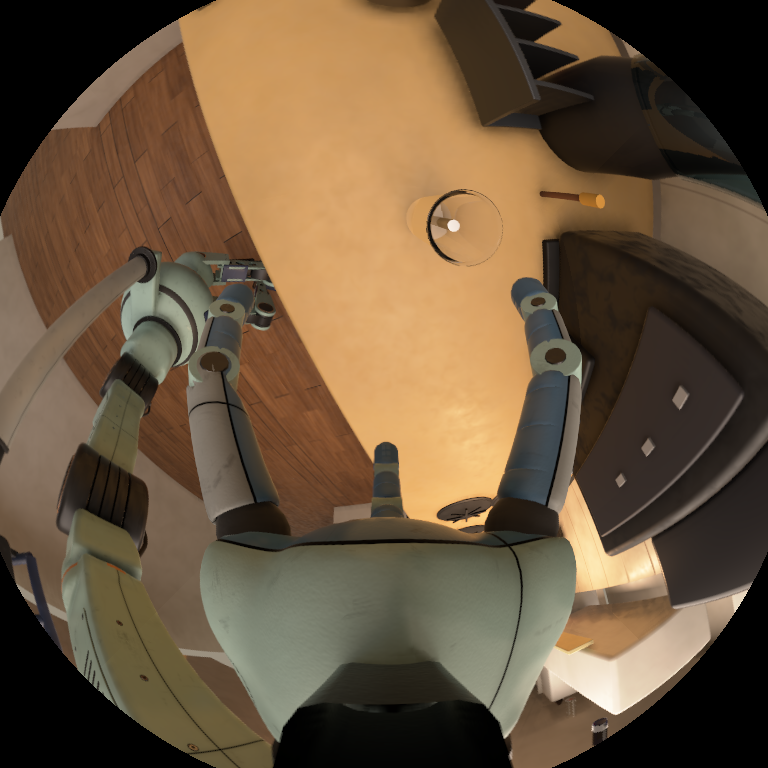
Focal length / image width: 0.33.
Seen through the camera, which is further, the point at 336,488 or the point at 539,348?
the point at 336,488

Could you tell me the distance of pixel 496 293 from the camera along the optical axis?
38.2 centimetres

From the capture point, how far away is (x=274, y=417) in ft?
6.152

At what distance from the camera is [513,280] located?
1.199 feet

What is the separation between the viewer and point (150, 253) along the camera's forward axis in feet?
1.059

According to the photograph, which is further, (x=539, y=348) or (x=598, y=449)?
(x=598, y=449)

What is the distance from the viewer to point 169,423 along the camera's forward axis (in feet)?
6.235

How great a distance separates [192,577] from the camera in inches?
87.14

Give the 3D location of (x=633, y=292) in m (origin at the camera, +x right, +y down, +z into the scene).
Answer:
(0.297, -0.109, 0.181)

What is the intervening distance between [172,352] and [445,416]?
2.263 ft

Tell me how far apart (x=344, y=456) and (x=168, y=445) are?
217.0 cm

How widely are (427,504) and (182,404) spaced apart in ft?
7.066

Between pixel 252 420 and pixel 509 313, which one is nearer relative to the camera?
pixel 509 313

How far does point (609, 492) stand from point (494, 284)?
406 mm

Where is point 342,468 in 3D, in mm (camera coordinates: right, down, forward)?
(-410, 835, 2380)

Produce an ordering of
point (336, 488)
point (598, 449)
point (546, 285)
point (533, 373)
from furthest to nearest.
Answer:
point (336, 488) > point (546, 285) > point (598, 449) > point (533, 373)

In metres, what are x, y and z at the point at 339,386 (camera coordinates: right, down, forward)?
(-0.088, 0.005, 0.496)

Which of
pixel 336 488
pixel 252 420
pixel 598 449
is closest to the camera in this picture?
pixel 598 449

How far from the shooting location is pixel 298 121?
0.635ft

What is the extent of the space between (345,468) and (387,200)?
2.393 metres

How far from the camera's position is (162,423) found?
6.235 ft

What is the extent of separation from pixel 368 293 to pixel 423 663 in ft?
1.320

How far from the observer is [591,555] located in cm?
70.0
